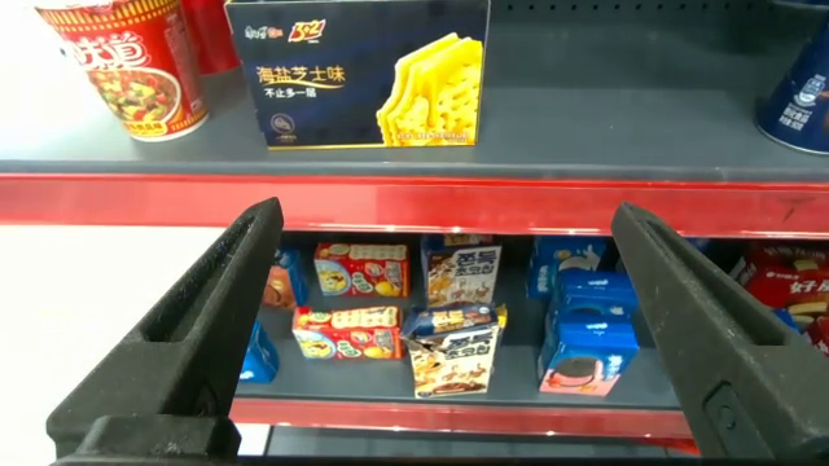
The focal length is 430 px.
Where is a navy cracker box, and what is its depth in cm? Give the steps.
Position in the image: (364, 69)
Opposite edges: (245, 74), (482, 74)
Size in the image = 482 - 245 = 237 px
True size ~ 15.8 cm
Depth = focal length * true size / size in the image = 430 * 15.8 / 237 = 28.7 cm
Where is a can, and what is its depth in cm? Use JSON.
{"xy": [124, 34], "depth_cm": 28.0}
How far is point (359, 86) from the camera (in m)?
0.28
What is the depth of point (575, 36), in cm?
46.0
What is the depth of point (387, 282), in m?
0.69
